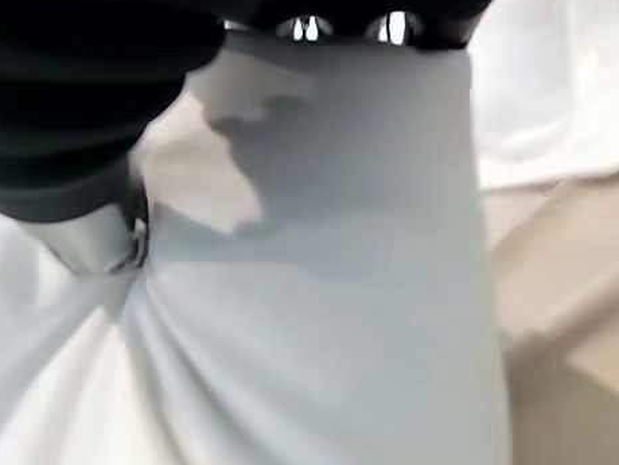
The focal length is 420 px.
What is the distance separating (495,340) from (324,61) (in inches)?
3.16

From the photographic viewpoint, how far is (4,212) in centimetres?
7.6

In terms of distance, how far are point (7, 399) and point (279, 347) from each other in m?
0.091

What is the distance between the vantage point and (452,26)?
9.1 cm

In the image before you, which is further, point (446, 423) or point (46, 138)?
point (446, 423)

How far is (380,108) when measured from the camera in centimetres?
10.7

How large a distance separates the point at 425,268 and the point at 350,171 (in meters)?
0.030

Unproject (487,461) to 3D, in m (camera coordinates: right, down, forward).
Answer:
(0.036, 0.047, 0.092)

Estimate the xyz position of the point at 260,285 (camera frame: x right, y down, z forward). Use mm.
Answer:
(-12, 13, 104)

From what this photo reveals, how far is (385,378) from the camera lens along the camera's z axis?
97mm

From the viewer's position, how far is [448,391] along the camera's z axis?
97 millimetres

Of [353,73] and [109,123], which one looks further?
[353,73]

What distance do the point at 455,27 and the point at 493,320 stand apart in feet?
0.221

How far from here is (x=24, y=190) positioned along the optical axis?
0.231 ft

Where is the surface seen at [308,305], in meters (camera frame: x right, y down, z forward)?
(0.000, 0.017, 0.102)

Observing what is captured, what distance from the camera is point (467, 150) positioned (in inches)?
4.41

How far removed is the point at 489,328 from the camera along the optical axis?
107 millimetres

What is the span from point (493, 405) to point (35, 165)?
105mm

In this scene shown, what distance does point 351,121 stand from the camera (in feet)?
0.353

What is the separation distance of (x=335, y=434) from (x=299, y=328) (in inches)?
0.91
